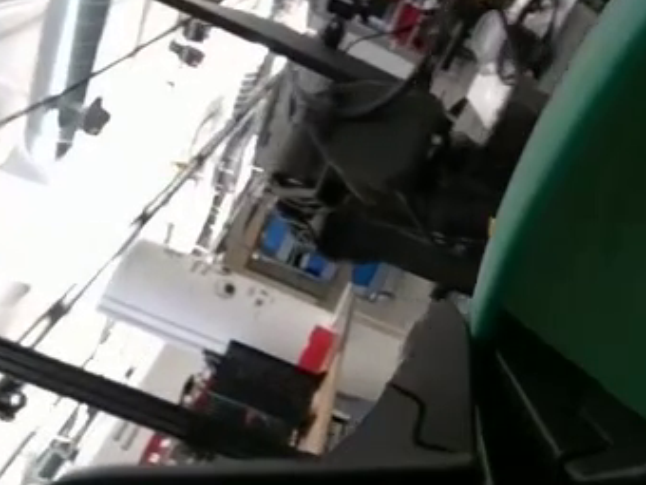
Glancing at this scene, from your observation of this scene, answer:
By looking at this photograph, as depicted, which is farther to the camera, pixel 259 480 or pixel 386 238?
pixel 386 238

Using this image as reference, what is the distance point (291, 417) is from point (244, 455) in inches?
63.37

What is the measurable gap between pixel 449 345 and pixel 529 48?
990 millimetres

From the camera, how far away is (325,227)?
27.36 inches

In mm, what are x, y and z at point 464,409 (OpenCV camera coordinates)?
(16, 19, 68)

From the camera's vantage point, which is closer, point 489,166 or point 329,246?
point 489,166

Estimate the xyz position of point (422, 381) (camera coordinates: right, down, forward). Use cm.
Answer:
(1.2, 1.7, 7.5)

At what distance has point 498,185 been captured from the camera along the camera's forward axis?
1.322 feet

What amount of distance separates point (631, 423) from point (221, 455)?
0.819m

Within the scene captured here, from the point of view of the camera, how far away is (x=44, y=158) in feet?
11.544

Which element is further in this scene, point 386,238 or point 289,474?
point 386,238

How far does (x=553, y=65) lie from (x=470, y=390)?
90.8cm

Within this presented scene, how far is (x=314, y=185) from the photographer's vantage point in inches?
17.01

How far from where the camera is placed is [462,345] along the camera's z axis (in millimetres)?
85

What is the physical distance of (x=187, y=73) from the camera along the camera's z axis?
13.674ft

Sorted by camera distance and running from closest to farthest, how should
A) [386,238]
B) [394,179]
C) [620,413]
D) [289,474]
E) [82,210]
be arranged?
[289,474] → [620,413] → [394,179] → [386,238] → [82,210]

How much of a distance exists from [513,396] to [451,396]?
0.035 ft

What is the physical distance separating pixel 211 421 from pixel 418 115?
1.904 feet

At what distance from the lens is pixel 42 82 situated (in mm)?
3398

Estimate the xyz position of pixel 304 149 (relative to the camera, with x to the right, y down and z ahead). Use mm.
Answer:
(-11, -64, 430)

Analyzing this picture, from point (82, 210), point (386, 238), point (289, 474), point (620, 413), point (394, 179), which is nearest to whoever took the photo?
point (289, 474)

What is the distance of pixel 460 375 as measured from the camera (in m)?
0.075

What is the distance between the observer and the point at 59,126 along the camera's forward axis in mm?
3483
